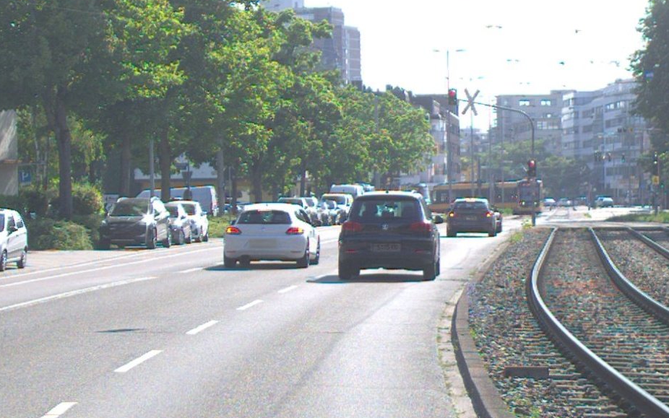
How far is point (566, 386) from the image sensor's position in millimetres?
19385

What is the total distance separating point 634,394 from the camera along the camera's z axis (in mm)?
18454

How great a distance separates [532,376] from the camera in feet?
66.2

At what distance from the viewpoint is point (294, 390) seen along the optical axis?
18874 mm

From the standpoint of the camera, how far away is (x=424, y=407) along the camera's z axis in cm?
1732

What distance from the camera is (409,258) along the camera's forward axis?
44953 mm

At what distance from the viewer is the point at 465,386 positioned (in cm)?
1949

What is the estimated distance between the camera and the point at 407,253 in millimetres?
44872

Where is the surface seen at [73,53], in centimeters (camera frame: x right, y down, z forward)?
(-837, -496, 7928)

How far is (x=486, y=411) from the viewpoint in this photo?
17.5 metres

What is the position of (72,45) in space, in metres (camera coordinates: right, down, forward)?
(-8.37, -5.20, 79.03)
